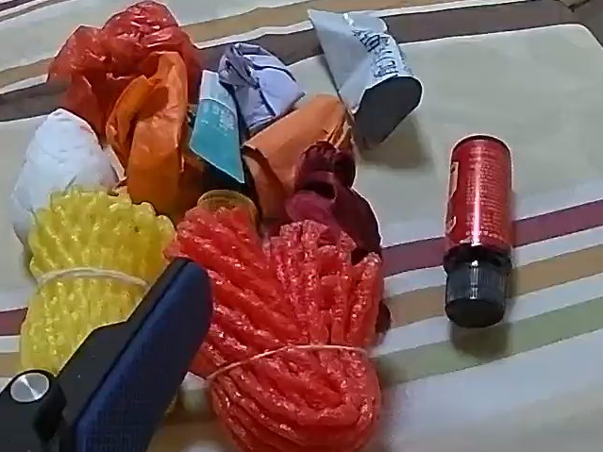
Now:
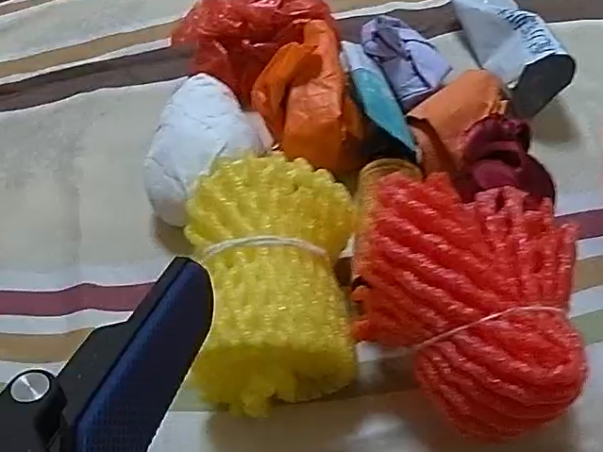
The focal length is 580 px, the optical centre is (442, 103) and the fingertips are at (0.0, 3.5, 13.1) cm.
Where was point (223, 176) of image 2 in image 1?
[52, 211]
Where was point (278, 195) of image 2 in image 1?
[99, 229]
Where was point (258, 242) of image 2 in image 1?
[76, 274]
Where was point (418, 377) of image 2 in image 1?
[215, 409]
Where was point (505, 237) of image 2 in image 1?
[299, 272]
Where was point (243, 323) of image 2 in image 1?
[58, 348]
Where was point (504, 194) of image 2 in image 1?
[304, 228]
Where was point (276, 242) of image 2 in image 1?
[92, 274]
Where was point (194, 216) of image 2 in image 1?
[33, 248]
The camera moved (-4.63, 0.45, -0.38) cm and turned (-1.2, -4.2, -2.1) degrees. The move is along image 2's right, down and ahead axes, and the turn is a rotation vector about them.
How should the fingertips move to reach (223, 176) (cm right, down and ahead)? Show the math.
In image 1: (52, 211)
Lens distortion: too large to triangulate
Depth ≈ 16.1 cm
Right of the camera ≈ -6.5 cm
Down from the camera ≈ 2.2 cm
From the fingertips = (right, down, depth) - fingertips = (-6.5, 2.2, 16.1) - (0.0, 3.5, 13.1) = (-6.5, -1.3, 3.0) cm
Would closing now pinch that exact spot? no
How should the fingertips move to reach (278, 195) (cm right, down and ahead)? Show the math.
In image 1: (99, 229)
Lens distortion: too large to triangulate
Depth ≈ 16.3 cm
Right of the camera ≈ -4.8 cm
Down from the camera ≈ 2.7 cm
From the fingertips = (right, down, depth) - fingertips = (-4.8, 2.7, 16.3) - (0.0, 3.5, 13.1) = (-4.8, -0.8, 3.2) cm
Would closing now pinch that exact spot? no
